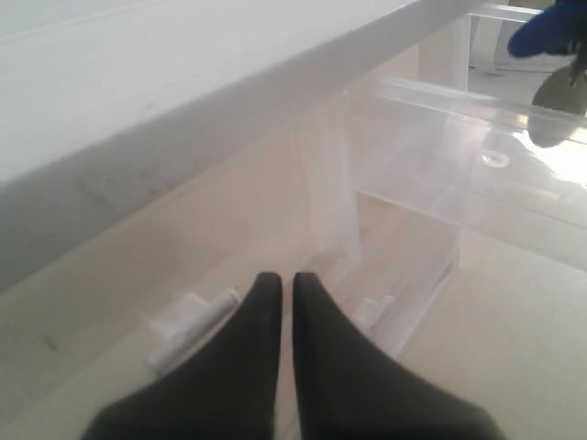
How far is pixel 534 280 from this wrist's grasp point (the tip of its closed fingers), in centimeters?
28.6

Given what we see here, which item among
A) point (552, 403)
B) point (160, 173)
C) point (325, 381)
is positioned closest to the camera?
point (325, 381)

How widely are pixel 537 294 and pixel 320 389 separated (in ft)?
1.061

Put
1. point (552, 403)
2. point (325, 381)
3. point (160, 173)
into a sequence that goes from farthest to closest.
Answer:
1. point (552, 403)
2. point (160, 173)
3. point (325, 381)

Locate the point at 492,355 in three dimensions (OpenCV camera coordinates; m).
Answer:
(0.132, 0.102, 0.300)

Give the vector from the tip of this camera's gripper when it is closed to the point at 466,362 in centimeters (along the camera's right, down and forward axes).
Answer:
(11.3, 7.5, 17.9)

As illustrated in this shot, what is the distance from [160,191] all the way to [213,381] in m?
0.042

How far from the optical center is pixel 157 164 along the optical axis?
0.297 ft

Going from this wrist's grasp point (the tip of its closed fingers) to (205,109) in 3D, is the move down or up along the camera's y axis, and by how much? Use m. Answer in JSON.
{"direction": "up", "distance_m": 0.052}

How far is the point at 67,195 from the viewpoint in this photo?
7.8cm

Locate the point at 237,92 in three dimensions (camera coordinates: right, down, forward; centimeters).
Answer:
(-1.3, -2.5, 10.7)

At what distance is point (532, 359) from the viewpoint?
0.294 m

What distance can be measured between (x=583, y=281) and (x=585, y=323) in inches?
1.47

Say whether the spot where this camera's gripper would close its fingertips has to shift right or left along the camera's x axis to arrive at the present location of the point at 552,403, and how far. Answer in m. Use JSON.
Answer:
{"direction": "right", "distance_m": 0.151}

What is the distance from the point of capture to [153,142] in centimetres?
8.9

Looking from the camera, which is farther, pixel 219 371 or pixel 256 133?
pixel 256 133

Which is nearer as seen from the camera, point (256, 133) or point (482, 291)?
point (256, 133)

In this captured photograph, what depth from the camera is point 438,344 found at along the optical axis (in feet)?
1.011

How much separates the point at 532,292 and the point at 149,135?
1.082 feet

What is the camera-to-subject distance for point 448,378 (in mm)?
291

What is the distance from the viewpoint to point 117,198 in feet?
0.278

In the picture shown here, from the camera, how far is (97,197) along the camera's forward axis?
0.082 meters

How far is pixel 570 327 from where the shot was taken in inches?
12.10

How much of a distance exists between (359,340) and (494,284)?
0.302m

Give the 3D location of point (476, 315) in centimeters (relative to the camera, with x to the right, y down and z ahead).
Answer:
(13.1, 8.2, 32.3)

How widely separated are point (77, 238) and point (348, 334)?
5.1cm
